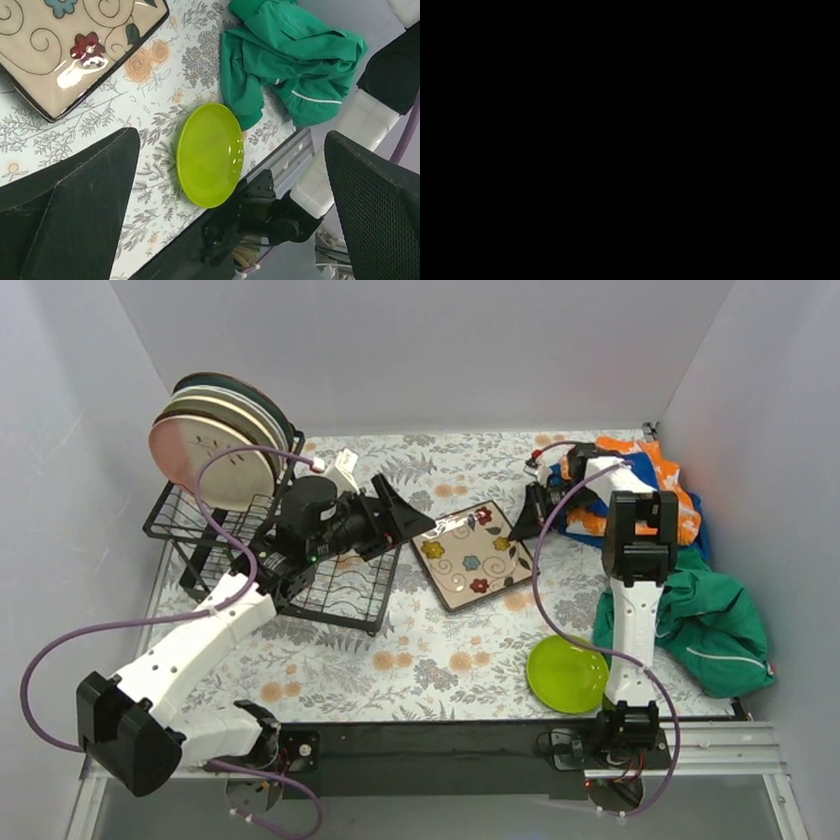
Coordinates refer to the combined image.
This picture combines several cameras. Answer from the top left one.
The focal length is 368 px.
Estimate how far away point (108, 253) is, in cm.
11.5
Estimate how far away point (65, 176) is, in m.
0.092
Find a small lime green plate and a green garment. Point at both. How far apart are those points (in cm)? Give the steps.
Small lime green plate: at (210, 154), depth ≈ 54.5 cm
Green garment: at (296, 61), depth ≈ 57.3 cm
Difference in the image plane ≈ 19.2 cm
Depth difference = 57.3 − 54.5 = 2.8 cm
Total distance = √(difference in the image plane² + depth difference²) = √(19.2² + 2.8²) = 19.4 cm
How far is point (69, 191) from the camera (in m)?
0.088
